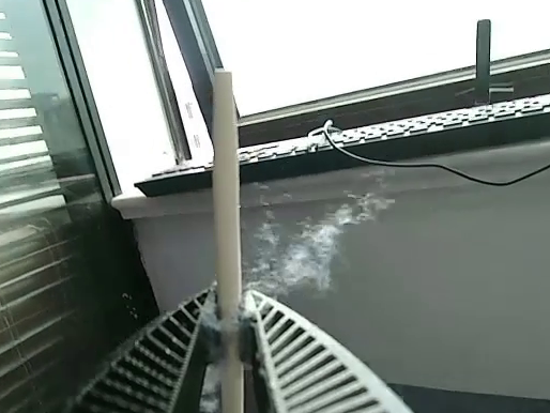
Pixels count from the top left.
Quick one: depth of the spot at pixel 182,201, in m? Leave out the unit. 0.560
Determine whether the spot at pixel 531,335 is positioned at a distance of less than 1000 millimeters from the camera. yep
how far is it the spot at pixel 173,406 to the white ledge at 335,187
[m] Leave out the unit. 0.431
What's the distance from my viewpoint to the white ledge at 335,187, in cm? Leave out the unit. 50.8
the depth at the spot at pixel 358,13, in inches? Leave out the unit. 27.6
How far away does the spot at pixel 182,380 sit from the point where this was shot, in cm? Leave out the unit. 9.6
